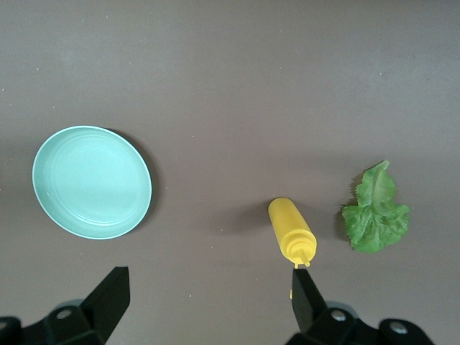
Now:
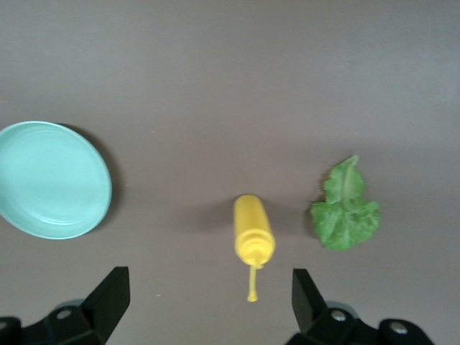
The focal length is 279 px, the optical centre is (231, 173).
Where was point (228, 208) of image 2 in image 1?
[263, 210]
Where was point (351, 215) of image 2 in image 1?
[381, 218]
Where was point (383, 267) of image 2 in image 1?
[411, 269]
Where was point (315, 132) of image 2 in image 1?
[348, 138]
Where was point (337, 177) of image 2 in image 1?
[368, 181]
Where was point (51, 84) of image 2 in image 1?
[99, 91]
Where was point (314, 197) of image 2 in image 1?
[345, 200]
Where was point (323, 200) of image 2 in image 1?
[355, 204]
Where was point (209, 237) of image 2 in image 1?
[243, 239]
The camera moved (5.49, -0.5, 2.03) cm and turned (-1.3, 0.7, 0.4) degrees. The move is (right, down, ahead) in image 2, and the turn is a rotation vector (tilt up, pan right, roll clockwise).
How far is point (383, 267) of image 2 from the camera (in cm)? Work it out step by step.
Match in image 1: (411, 269)
Lens distortion: small
Corrected for the turn = (411, 269) rotated by (1.3, -0.7, -0.4) degrees = (406, 260)
Disparity in x = 406 − 383 = 23 px
Pixels from centre = 406 − 231 = 175 px
Depth = (focal length × move right − pixels from centre × move ahead) ÷ disparity = (279 × 5.49 − 175 × 2.03) ÷ 23 = (1531.71 − 355.25) ÷ 23 = 1176.46 ÷ 23 = 51.2 cm
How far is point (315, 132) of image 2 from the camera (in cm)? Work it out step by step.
Match in image 1: (348, 138)
Lens distortion: small
Corrected for the turn = (348, 138) rotated by (1.3, -0.7, -0.4) degrees = (344, 131)
Disparity in x = 344 − 315 = 29 px
Pixels from centre = 344 − 231 = 113 px
Depth = (focal length × move right − pixels from centre × move ahead) ÷ disparity = (279 × 5.49 − 113 × 2.03) ÷ 29 = (1531.71 − 229.39) ÷ 29 = 1302.32 ÷ 29 = 44.9 cm
